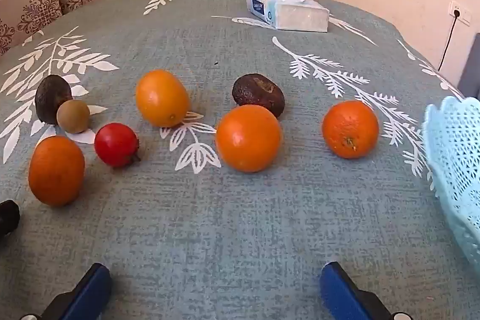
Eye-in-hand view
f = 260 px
The span of the orange fruit @ (248, 137) from edge to edge is 3.6 cm.
For the tissue box versus the tomato @ (117, 142), the deeper object is the tissue box.
